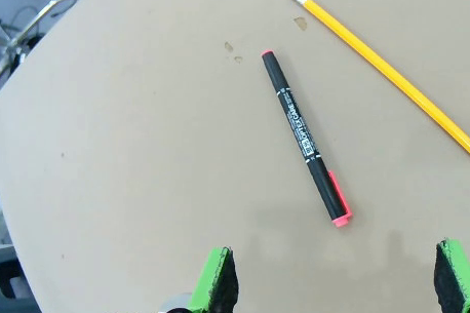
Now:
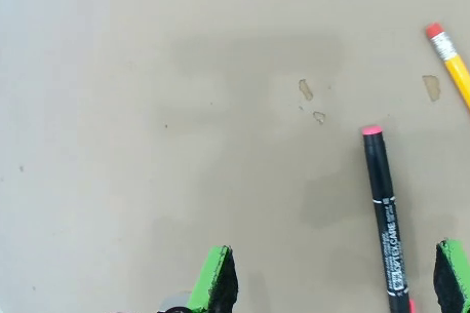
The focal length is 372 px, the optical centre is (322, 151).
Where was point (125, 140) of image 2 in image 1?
[130, 109]
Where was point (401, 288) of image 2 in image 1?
[312, 153]
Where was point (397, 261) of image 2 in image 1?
[302, 131]
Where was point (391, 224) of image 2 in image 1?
[290, 104]
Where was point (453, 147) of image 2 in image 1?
[324, 51]
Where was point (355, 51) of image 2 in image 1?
[252, 19]
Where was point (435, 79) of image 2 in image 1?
[302, 18]
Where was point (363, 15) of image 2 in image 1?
[254, 0]
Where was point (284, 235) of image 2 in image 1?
[229, 140]
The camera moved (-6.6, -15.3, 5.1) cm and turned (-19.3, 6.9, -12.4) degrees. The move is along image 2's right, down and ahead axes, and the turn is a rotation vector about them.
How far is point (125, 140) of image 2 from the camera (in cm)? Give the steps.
Same point in image 1: (130, 109)
Lens distortion: too large to triangulate
Depth ~ 17.7 cm
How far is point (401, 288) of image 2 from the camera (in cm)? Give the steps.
Same point in image 1: (312, 153)
Lens distortion: too large to triangulate
Depth ~ 17.7 cm
